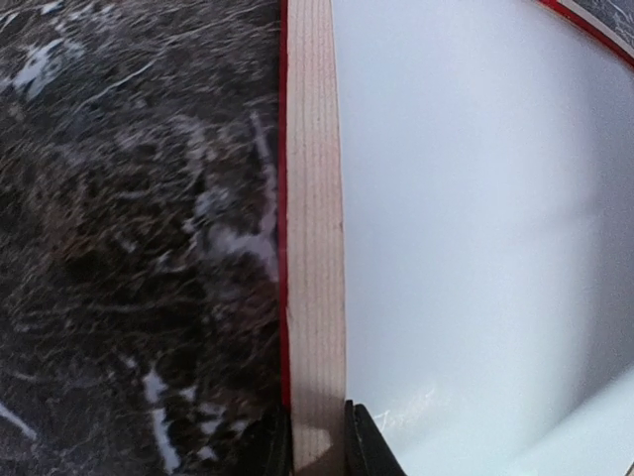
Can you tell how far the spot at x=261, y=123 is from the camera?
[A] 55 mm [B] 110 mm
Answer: [B]
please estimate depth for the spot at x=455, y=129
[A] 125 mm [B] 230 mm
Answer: [A]
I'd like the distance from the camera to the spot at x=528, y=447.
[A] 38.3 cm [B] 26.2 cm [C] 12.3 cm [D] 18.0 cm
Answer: [C]
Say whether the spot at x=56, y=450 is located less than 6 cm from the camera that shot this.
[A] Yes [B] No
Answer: [B]
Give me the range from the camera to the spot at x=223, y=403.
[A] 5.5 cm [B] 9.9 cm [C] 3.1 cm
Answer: [B]
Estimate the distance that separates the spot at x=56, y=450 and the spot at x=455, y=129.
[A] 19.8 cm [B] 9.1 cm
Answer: [A]
